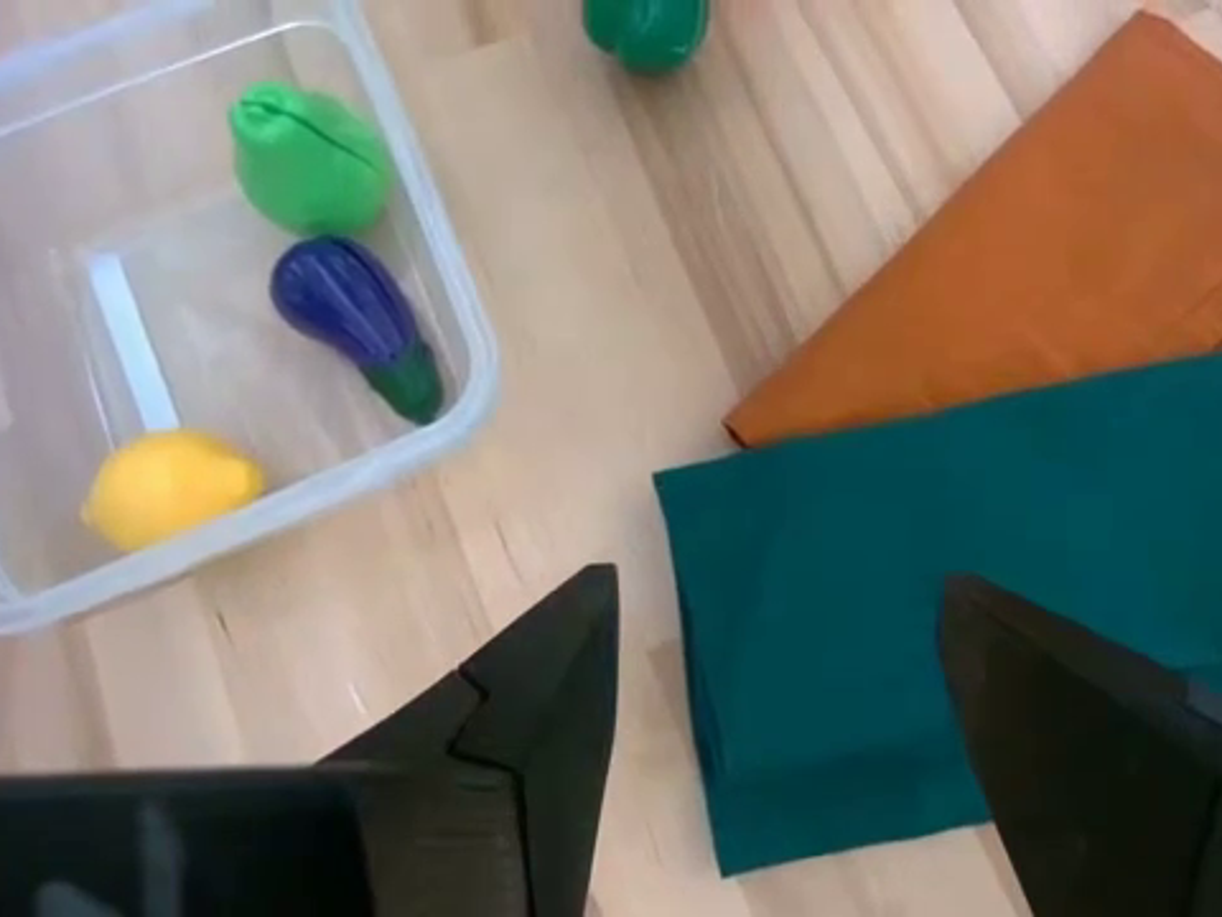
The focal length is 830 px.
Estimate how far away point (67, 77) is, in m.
0.258
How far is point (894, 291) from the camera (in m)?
0.297
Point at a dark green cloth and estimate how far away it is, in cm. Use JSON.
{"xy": [1167, 495], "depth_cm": 27.4}
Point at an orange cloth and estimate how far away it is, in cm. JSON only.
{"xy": [1144, 238], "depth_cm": 30.0}
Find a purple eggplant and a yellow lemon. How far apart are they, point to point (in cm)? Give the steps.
Purple eggplant: at (334, 291), depth ≈ 27.1 cm
Yellow lemon: at (176, 480), depth ≈ 25.3 cm
Offset in the image plane ≈ 7.4 cm
Depth offset = 27.1 - 25.3 = 1.8 cm
Distance = √(offset in the image plane² + depth offset²) = √(7.4² + 1.8²) = 7.6 cm
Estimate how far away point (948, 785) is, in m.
0.269
